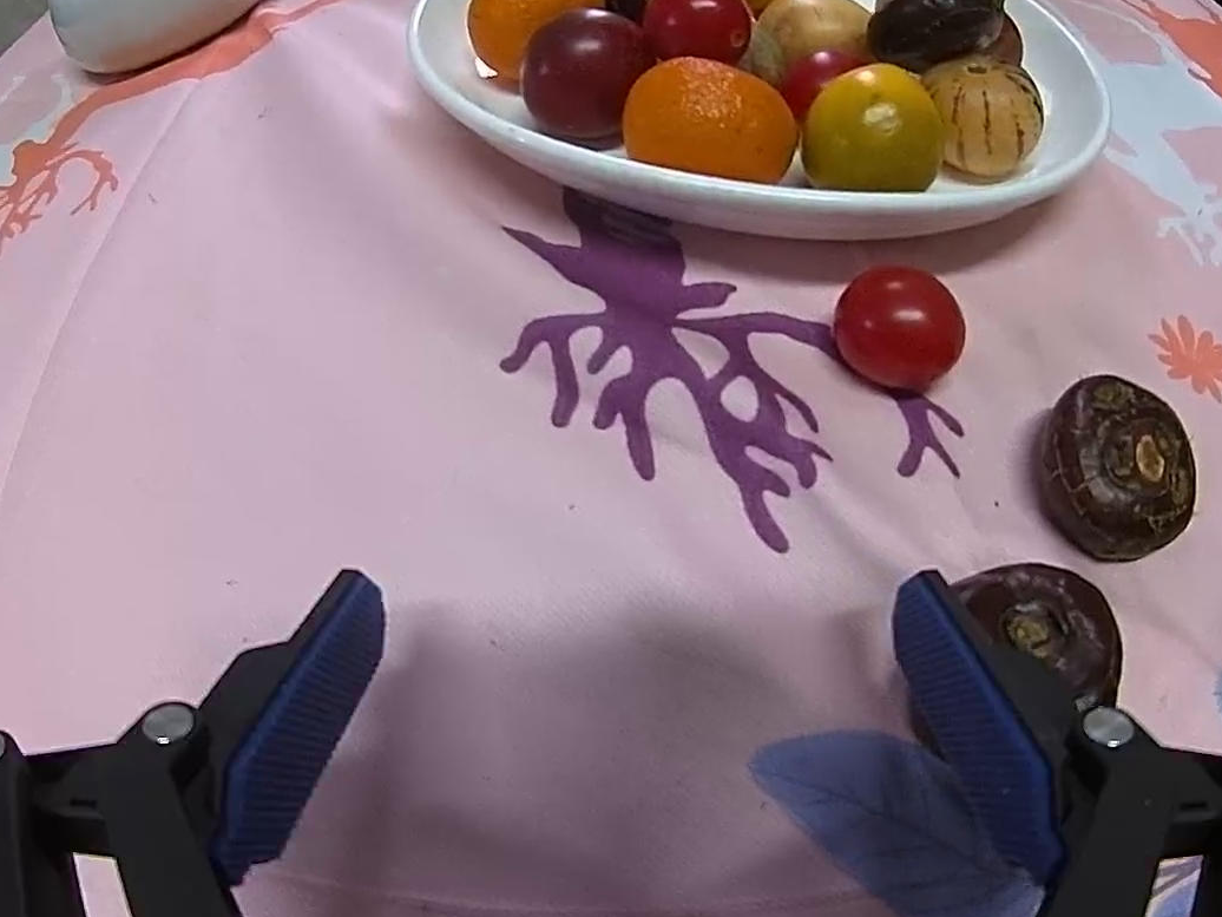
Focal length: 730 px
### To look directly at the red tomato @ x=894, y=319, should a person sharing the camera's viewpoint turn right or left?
Right.

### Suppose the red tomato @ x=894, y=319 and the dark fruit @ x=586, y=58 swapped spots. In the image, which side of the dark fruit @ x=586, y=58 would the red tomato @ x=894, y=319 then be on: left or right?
Left.

